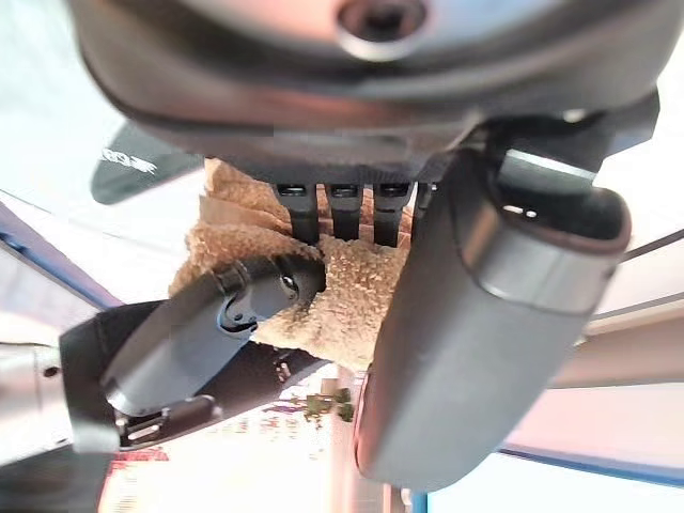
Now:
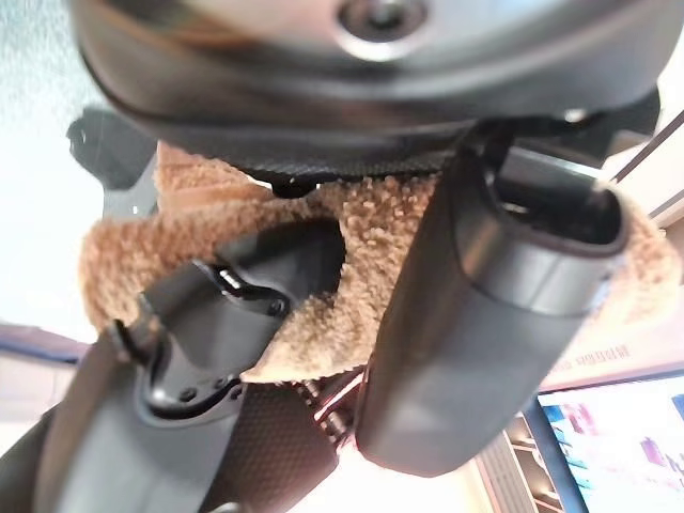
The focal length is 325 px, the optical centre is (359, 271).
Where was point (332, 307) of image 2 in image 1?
[310, 301]
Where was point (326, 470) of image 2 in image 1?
[251, 405]
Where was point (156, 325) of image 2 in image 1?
[209, 273]
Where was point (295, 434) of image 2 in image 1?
[240, 373]
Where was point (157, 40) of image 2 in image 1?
on the gripper
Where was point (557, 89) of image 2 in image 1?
on the gripper
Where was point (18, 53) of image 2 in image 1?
out of view
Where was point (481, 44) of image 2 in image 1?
on the gripper
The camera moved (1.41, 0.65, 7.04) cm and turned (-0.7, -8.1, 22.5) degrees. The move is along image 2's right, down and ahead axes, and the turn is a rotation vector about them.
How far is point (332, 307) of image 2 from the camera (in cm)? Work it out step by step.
In image 1: (310, 301)
Lens distortion: small
Corrected for the turn = (310, 301) rotated by (0.7, 8.1, -22.5) degrees = (369, 304)
Shift in x = 369 - 332 = 37 px
Pixels from centre = 369 - 359 = 10 px
Depth = (focal length * move right - pixels from centre * move ahead) / shift = (325 * 1.41 - 10 * 7.04) / 37 = (458.25 - 70.4) / 37 = 387.85 / 37 = 10.5 cm
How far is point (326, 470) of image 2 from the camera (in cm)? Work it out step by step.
In image 1: (251, 405)
Lens distortion: small
Corrected for the turn = (251, 405) rotated by (0.7, 8.1, -22.5) degrees = (355, 419)
Shift in y = 419 - 470 = -51 px
Pixels from centre = 419 - 271 = 148 px
Depth = (focal length * move down - pixels from centre * move ahead) / shift = (325 * 0.65 - 148 * 7.04) / (-51) = (211.25 - 1041.92) / (-51) = -830.67 / (-51) = 16.3 cm
